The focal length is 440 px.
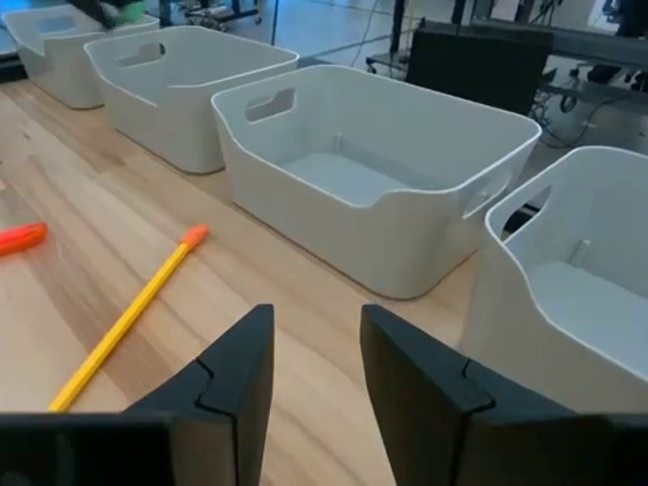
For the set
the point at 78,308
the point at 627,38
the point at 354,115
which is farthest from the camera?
the point at 627,38

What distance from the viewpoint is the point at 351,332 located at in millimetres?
251

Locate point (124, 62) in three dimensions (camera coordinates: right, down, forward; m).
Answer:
(-0.219, -0.198, 0.460)

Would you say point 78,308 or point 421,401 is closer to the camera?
point 421,401

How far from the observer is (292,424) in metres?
0.203

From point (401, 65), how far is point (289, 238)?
3153 millimetres

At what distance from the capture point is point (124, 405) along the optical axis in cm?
20.2

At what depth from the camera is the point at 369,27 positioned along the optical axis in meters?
4.056

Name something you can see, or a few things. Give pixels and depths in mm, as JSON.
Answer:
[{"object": "yellow pencil", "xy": [130, 317], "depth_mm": 239}]

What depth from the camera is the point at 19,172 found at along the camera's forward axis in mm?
372

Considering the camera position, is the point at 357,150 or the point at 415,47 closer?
the point at 357,150

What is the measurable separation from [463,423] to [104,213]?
0.330m

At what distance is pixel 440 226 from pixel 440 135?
0.425 ft

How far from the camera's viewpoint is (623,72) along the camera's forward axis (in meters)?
2.610

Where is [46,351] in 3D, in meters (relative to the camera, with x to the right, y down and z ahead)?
(-0.151, 0.059, 0.222)

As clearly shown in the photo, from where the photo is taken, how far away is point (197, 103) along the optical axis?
13.23 inches

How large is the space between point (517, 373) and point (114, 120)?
430mm

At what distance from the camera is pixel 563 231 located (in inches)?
11.41
